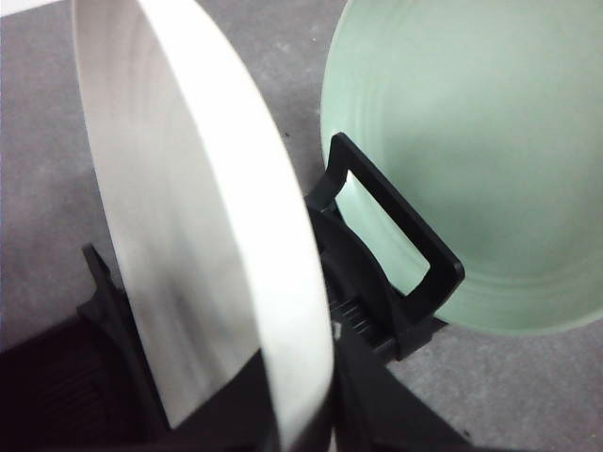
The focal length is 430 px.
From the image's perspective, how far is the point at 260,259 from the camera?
7.0cm

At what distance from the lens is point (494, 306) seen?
0.720 ft

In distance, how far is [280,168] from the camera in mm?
77

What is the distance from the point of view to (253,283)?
69 mm

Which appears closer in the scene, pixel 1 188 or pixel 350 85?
pixel 350 85

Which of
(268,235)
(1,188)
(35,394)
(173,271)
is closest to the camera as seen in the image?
(268,235)

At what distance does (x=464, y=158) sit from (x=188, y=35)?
0.625ft

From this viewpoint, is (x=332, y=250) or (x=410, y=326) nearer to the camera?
(x=410, y=326)

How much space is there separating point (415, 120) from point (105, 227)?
0.216m

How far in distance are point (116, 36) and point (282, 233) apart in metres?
0.119

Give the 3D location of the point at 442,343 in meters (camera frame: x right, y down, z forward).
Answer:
(0.077, 0.071, 0.259)

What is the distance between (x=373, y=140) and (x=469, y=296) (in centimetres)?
11.2

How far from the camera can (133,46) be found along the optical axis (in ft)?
0.472

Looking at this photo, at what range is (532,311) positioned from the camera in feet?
0.667

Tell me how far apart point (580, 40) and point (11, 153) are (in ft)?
1.223

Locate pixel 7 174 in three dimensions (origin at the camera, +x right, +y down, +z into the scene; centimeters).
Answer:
(-22.5, -3.7, 31.5)

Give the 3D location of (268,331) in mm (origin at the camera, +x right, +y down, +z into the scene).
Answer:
(-7, 18, 71)

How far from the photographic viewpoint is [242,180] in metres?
0.071

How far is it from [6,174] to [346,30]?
26.5cm

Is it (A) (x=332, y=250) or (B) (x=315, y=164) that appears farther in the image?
(B) (x=315, y=164)

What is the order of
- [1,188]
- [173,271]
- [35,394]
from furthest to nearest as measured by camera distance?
[1,188]
[35,394]
[173,271]

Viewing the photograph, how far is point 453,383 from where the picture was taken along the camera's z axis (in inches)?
9.69

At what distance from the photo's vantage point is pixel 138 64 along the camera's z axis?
0.147m
